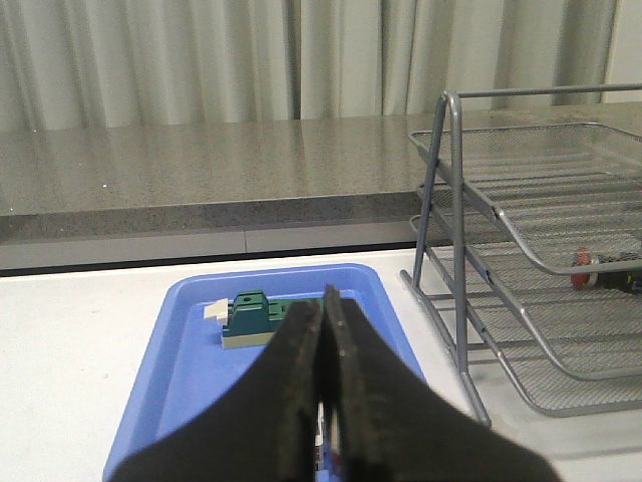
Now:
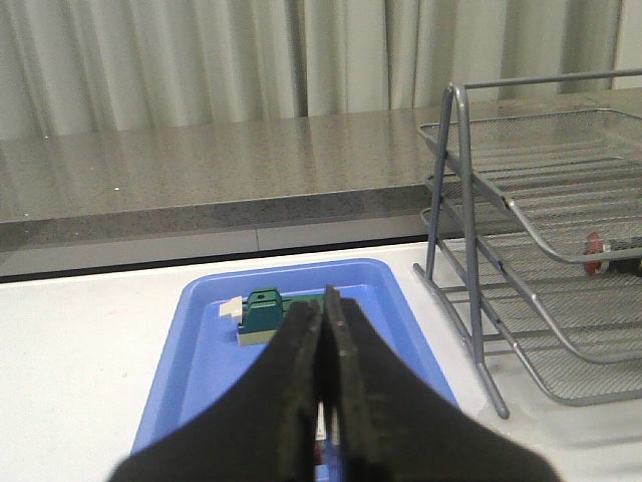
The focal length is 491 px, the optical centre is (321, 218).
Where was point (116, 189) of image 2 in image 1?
[104, 186]
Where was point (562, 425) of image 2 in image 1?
[544, 436]
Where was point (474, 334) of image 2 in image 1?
[459, 343]
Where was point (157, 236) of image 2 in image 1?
[144, 235]
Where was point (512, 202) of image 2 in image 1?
[501, 212]
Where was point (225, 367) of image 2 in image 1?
[208, 369]
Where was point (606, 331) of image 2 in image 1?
[590, 343]
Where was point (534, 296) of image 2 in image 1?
[520, 306]
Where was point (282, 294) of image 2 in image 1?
[269, 298]
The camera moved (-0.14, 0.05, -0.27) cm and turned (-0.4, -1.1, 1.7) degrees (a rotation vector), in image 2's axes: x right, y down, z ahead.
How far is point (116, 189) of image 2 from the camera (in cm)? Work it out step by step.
Match in image 1: (104, 186)
Lens distortion: small
With the camera's turn undone = (104, 186) rotated by (0.4, 1.1, -1.7) degrees = (114, 189)
Disparity in x = 114 − 116 = -2 px, too small to triangulate
Estimated depth ≈ 80.2 cm
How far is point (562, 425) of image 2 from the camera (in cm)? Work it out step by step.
Match in image 1: (544, 436)
Lens distortion: small
With the camera's turn undone = (544, 436) rotated by (0.4, 1.1, -1.7) degrees = (561, 427)
Disparity in y = 427 − 425 = 2 px, too small to triangulate
Estimated depth ≈ 41.9 cm
